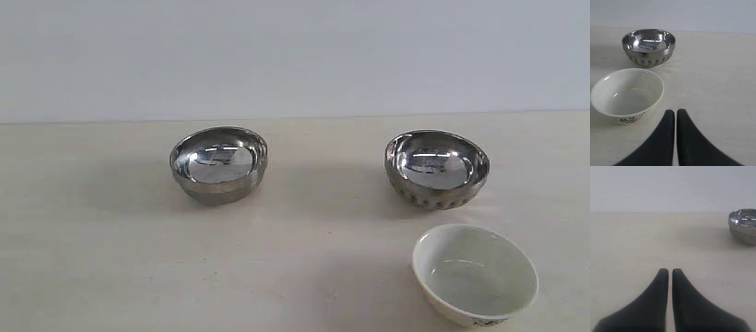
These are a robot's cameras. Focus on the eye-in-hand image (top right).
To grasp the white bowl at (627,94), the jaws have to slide left.
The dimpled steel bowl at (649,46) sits 38 cm from the gripper's fingertips.
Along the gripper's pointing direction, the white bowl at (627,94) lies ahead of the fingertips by 23 cm.
